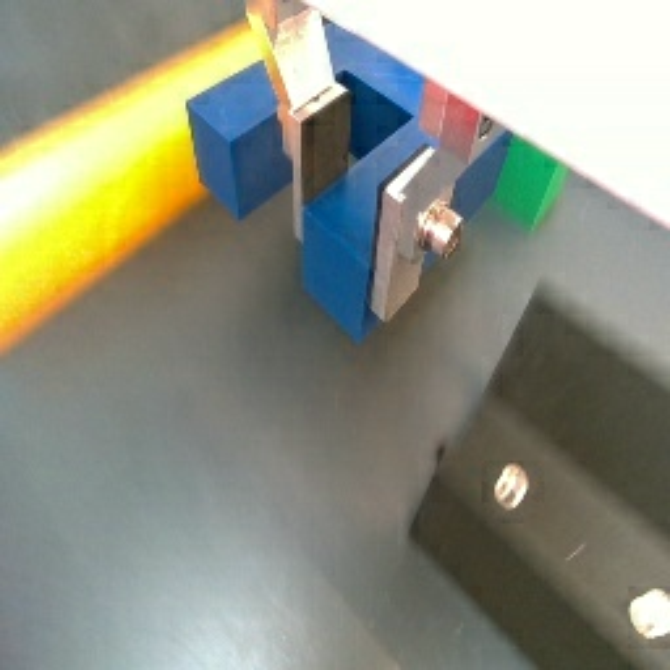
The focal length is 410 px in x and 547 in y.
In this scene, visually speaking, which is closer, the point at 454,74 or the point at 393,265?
the point at 454,74

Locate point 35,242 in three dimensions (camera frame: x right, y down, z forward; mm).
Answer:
(-130, -32, 180)

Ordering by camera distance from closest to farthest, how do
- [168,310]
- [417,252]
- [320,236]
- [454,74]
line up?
[454,74] → [417,252] → [320,236] → [168,310]

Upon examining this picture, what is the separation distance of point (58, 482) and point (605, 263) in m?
0.277

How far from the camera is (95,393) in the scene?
0.583ft

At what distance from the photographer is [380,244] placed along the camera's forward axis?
0.127 metres

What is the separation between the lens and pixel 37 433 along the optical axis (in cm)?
16.9

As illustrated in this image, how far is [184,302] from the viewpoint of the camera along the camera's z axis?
0.665 ft

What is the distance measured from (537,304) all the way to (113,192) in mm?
197

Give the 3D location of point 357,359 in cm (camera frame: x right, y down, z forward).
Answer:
(1.4, 0.8, 18.9)

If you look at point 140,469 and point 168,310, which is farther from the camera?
point 168,310

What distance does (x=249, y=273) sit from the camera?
213mm

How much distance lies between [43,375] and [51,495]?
0.046 meters

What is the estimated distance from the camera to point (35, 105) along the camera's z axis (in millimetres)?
247

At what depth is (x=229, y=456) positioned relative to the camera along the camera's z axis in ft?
0.545

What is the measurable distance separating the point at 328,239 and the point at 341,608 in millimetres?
97

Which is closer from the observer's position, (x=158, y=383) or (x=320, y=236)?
(x=320, y=236)

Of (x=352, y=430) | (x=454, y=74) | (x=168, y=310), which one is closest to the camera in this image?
(x=454, y=74)

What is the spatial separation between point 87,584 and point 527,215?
24.6 cm

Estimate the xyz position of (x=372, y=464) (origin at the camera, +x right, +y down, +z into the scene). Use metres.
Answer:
(0.019, 0.038, 0.166)

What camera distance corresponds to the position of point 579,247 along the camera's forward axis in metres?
0.229

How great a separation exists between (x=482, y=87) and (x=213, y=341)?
0.493 ft

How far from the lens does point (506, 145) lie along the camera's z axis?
19.6 cm
